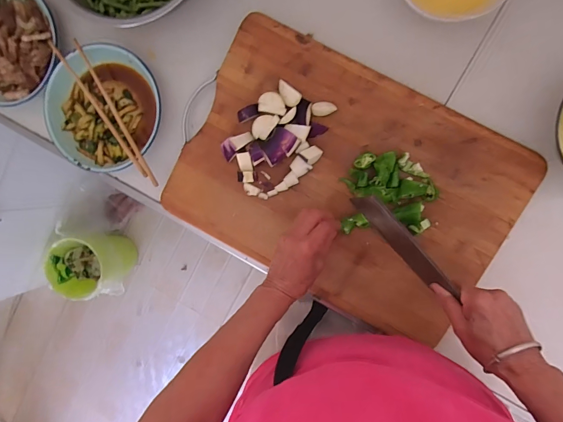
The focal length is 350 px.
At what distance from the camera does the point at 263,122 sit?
498 mm

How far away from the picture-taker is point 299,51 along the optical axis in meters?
0.498

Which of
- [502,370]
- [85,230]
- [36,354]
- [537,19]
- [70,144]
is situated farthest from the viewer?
[36,354]

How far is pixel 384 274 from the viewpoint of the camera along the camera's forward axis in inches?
19.92

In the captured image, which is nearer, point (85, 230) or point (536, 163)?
point (536, 163)

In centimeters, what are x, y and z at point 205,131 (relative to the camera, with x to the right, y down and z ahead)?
(-11.4, -11.9, 52.8)

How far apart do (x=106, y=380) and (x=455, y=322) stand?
1.422 meters

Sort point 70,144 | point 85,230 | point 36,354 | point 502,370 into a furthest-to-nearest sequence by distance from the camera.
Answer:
point 36,354 > point 85,230 > point 70,144 > point 502,370

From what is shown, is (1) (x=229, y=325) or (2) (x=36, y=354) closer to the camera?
(1) (x=229, y=325)

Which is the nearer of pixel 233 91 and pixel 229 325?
pixel 229 325

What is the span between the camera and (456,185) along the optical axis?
486 millimetres

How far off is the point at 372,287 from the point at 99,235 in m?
1.015

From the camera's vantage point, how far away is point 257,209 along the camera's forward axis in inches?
20.54

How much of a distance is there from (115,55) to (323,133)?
0.331 m

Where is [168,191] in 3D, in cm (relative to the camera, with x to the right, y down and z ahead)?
(-17.2, -3.0, 53.8)

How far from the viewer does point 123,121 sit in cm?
54.6

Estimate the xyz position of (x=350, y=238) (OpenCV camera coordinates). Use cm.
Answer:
(10.1, 4.0, 50.8)

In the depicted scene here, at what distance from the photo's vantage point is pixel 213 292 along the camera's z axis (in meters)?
1.313

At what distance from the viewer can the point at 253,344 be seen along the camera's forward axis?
39.0 cm

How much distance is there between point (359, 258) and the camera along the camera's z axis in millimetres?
508

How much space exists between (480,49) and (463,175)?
0.173m

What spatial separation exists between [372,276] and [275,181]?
0.200 metres

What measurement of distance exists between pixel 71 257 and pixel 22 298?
1.338 ft
